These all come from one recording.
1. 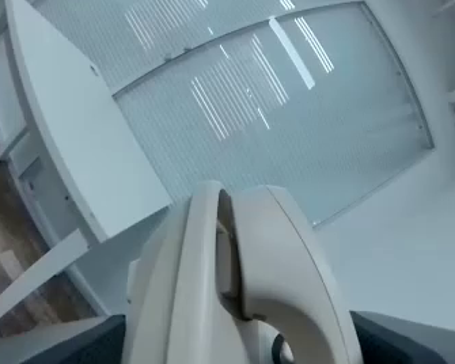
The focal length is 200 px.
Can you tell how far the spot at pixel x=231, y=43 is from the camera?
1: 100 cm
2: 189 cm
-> 1
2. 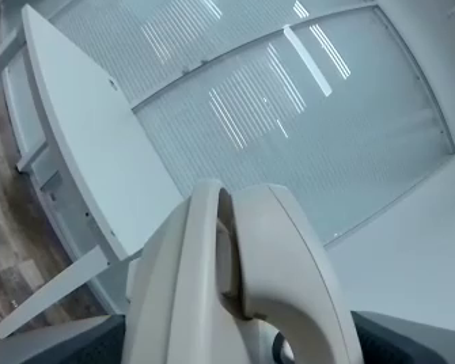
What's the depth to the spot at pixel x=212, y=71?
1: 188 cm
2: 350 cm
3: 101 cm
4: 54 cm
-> 3
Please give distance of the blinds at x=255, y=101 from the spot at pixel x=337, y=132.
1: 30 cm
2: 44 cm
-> 2
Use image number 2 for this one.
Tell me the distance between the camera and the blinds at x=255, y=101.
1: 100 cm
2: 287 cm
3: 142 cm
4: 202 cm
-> 1
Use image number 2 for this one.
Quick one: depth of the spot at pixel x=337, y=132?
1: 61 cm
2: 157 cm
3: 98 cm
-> 3
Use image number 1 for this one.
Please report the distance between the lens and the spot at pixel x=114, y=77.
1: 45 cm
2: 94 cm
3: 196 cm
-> 2
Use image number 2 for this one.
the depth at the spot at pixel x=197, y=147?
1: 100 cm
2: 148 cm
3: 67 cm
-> 1
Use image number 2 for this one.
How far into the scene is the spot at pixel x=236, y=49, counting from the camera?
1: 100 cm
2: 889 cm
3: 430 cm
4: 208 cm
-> 1
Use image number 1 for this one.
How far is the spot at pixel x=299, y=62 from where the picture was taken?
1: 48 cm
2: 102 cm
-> 2
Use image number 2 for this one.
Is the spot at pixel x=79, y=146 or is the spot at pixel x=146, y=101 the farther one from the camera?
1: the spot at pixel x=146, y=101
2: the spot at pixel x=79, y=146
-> 1
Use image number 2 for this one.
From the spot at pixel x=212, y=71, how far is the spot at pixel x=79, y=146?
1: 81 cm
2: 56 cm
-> 1
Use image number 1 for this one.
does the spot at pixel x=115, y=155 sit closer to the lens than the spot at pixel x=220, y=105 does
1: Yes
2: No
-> 1
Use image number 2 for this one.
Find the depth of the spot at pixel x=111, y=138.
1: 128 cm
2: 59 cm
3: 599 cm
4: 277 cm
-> 2
